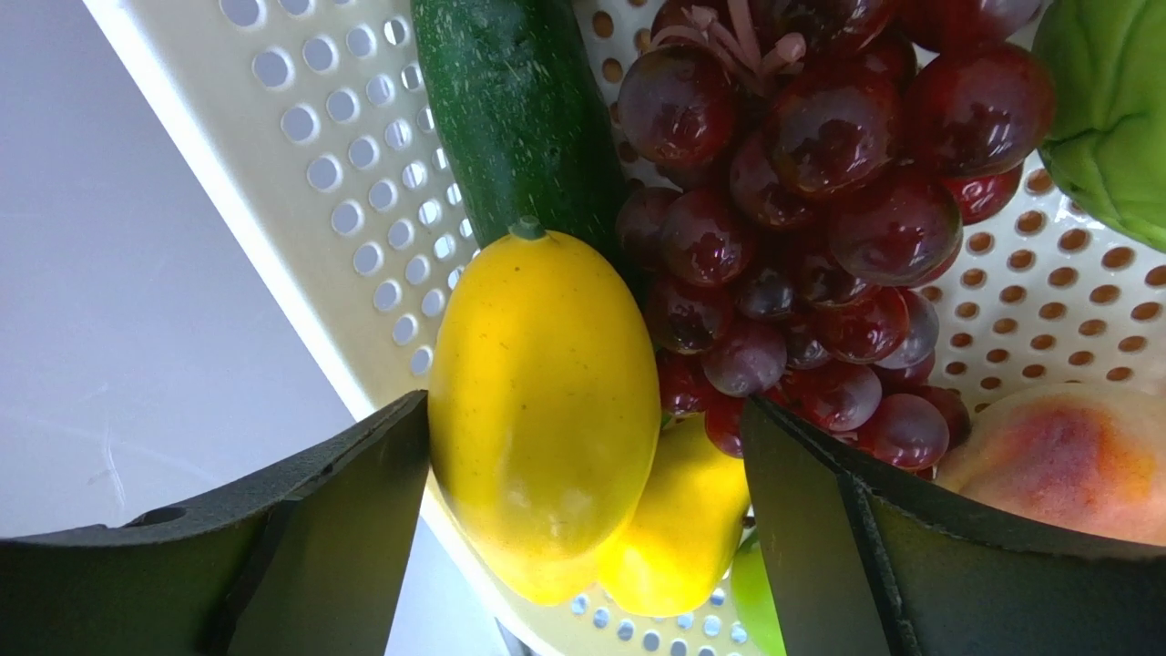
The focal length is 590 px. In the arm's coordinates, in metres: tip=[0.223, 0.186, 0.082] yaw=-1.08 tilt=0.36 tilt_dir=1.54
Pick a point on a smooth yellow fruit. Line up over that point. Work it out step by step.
Smooth yellow fruit: at (544, 388)
Spot straight below the gripper: (588, 409)
Error right in the picture ≈ -0.004 m
Error up in the picture ≈ 0.025 m
Picture right, in the arm's axes = (cos(yaw), sin(yaw)) = (cos(-1.08), sin(-1.08)) = (0.471, -0.882)
Picture up, in the arm's axes = (-sin(yaw), cos(yaw)) = (0.882, 0.471)
Move = error right × picture right + error up × picture up = -0.004 × (0.471, -0.882) + 0.025 × (0.882, 0.471) = (0.020, 0.015) m
Goal = tip + move = (0.223, 0.186) + (0.020, 0.015) = (0.243, 0.201) m
Distance to move = √(0.020² + 0.015²) = 0.025 m
Lined up before the move (within 0.02 m)? 0.025 ≥ 0.02, so no
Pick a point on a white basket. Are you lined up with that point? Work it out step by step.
White basket: at (265, 74)
Spot straight below the gripper: (588, 409)
Error right in the picture ≈ -0.069 m
Error up in the picture ≈ 0.074 m
Picture right, in the arm's axes = (cos(yaw), sin(yaw)) = (cos(-1.08), sin(-1.08)) = (0.471, -0.882)
Picture up, in the arm's axes = (-sin(yaw), cos(yaw)) = (0.882, 0.471)
Move = error right × picture right + error up × picture up = -0.069 × (0.471, -0.882) + 0.074 × (0.882, 0.471) = (0.033, 0.096) m
Goal = tip + move = (0.223, 0.186) + (0.033, 0.096) = (0.256, 0.282) m
Distance to move = √(0.033² + 0.096²) = 0.102 m
Lined up (within 0.02 m)? 0.102 ≥ 0.02, so no
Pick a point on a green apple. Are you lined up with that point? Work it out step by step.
Green apple: at (751, 581)
Spot straight below the gripper: (588, 409)
Error right in the picture ≈ 0.054 m
Error up in the picture ≈ -0.087 m
Picture right, in the arm's axes = (cos(yaw), sin(yaw)) = (cos(-1.08), sin(-1.08)) = (0.471, -0.882)
Picture up, in the arm's axes = (-sin(yaw), cos(yaw)) = (0.882, 0.471)
Move = error right × picture right + error up × picture up = 0.054 × (0.471, -0.882) + (-0.087) × (0.882, 0.471) = (-0.051, -0.089) m
Goal = tip + move = (0.223, 0.186) + (-0.051, -0.089) = (0.172, 0.097) m
Distance to move = √((-0.051)² + (-0.089)²) = 0.103 m
Lined up (within 0.02 m)? 0.103 ≥ 0.02, so no
